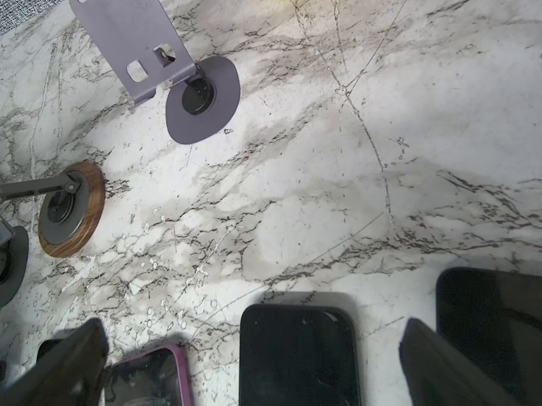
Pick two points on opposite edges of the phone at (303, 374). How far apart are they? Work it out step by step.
Physical size ≈ 7.1 cm
Opposite edges: (240, 374), (357, 374)
Apparent size = 357 − 240 = 117 px
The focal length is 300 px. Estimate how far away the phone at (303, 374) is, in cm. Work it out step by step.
Distance = focal length × physical size / apparent size = 300 × 7.1 / 117 = 18.2 cm
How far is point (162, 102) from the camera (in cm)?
31.3
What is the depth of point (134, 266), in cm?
26.2
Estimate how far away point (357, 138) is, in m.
0.209
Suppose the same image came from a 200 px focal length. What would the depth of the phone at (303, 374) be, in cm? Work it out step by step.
Distance = focal length × physical size / apparent size = 200 × 7.1 / 117 = 12.1 cm
